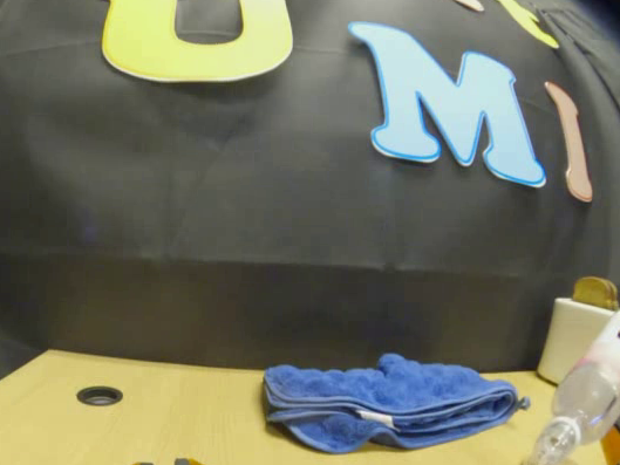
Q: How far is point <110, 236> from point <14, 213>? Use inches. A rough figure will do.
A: About 7 inches.
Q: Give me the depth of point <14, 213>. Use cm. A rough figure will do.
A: About 46 centimeters.
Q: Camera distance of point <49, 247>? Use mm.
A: About 475 millimeters.
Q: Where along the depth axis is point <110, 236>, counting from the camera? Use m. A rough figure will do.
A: About 0.50 meters.
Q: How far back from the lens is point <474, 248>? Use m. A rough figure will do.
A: About 0.63 meters.
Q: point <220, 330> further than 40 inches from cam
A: No.
